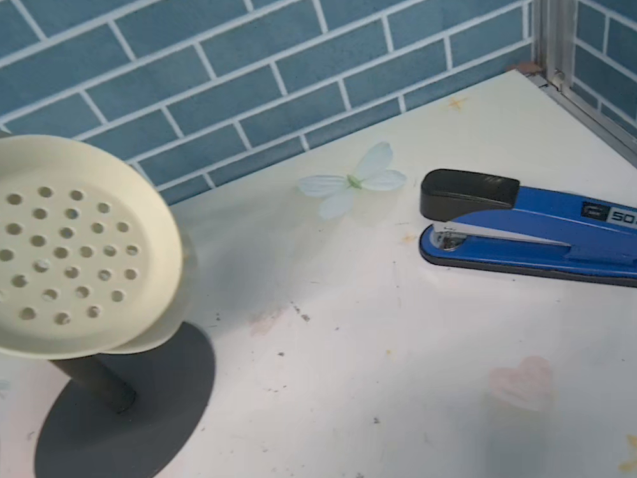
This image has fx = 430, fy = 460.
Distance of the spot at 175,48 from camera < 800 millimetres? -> yes
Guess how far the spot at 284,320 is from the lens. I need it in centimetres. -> I'd estimate 34.2 centimetres.
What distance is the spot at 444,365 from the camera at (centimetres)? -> Its depth is about 26.5 centimetres.
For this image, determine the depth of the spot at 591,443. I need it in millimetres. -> I'd say 205 millimetres.
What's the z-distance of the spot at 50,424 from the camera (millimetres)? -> Around 351 millimetres.
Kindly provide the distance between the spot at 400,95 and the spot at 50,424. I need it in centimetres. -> Estimated: 44.3 centimetres.
